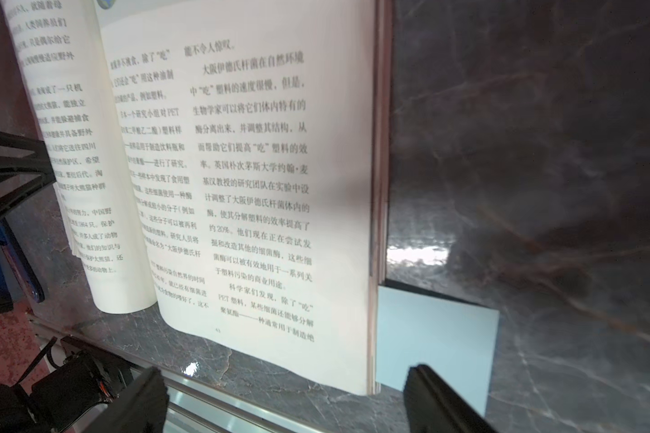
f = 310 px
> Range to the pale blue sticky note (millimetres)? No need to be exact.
131
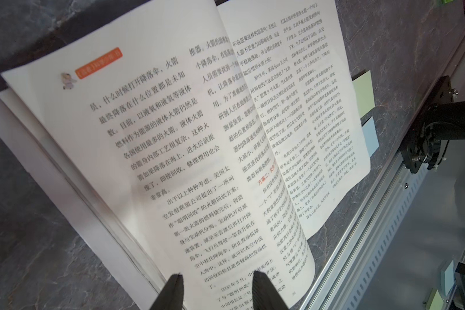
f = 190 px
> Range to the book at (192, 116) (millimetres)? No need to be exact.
132
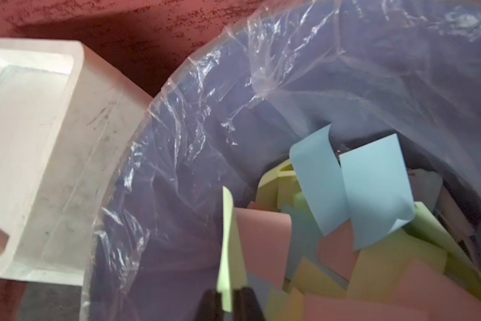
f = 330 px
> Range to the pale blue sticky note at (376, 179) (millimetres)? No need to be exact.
247
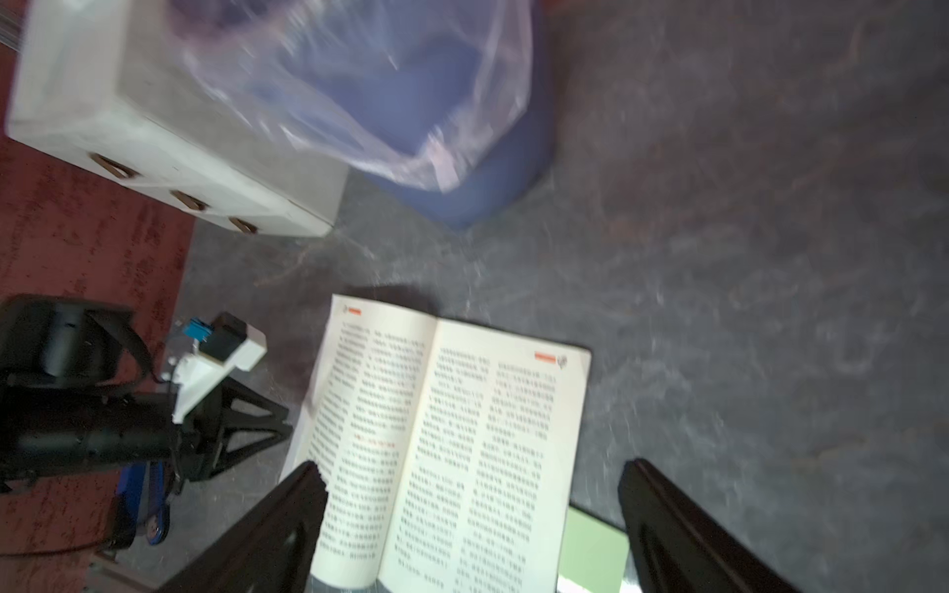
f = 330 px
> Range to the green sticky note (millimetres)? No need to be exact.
288
